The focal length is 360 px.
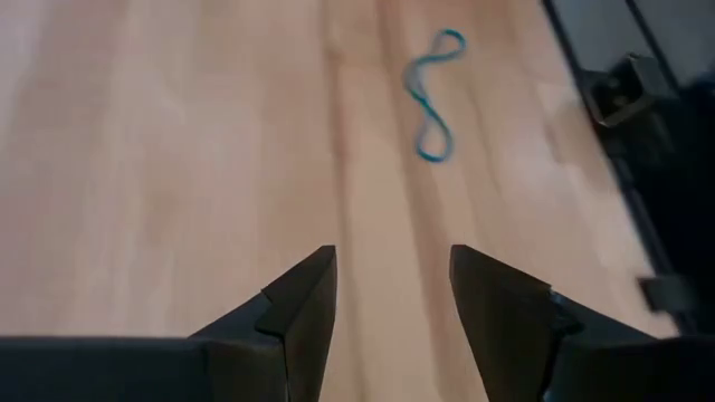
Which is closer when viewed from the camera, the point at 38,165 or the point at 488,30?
the point at 38,165

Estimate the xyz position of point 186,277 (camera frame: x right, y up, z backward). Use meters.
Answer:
(-0.092, -0.038, -0.191)

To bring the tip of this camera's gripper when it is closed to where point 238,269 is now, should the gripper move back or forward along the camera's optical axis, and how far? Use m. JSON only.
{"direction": "forward", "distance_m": 0.088}

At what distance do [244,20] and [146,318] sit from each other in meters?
0.217

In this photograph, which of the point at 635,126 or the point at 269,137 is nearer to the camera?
the point at 269,137

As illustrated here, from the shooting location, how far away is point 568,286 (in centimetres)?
24.2

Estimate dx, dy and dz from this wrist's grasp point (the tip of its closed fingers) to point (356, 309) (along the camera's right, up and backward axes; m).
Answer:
(-0.012, -0.040, -0.095)

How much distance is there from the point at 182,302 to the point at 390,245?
120mm

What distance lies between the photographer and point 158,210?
20.1 cm

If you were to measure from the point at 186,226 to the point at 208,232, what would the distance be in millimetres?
13

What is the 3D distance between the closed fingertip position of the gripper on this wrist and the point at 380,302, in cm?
10.6

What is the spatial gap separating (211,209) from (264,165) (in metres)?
0.042

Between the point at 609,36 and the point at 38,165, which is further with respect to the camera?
the point at 609,36

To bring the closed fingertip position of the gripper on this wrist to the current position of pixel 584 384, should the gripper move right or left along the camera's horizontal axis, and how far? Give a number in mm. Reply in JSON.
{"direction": "right", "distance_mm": 23}

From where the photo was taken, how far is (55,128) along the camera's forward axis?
0.676ft

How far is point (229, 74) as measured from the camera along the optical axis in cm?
24.8

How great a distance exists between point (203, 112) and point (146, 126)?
1.35 inches

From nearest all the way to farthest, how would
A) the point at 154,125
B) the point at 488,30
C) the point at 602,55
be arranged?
1. the point at 154,125
2. the point at 488,30
3. the point at 602,55

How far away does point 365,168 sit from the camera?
24.3 centimetres

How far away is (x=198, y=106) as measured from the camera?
23.3 cm

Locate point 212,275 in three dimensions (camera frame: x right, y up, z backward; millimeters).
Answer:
(-79, -38, -194)

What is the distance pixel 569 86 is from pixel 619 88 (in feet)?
0.152

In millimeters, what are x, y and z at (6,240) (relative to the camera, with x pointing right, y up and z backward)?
(-176, -18, -178)

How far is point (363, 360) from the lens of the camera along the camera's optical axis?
19.4cm

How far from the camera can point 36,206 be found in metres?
0.188

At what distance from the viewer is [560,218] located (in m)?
0.264

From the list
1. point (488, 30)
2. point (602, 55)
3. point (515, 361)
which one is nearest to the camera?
point (515, 361)
